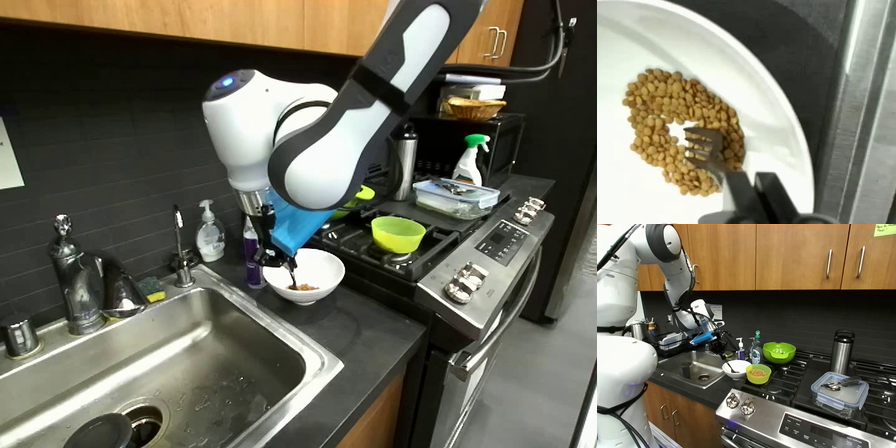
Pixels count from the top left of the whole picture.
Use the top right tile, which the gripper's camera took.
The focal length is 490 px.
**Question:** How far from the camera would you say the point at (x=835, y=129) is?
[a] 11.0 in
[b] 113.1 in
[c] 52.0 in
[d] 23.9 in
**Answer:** a

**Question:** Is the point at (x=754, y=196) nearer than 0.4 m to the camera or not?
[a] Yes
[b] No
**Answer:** a

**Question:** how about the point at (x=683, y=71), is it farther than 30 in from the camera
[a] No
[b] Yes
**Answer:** a

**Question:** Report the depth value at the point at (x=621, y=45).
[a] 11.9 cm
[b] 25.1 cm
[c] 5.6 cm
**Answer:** b

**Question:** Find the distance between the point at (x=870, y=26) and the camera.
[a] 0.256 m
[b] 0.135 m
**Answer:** a

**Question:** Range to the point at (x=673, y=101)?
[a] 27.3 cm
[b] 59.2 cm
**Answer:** a

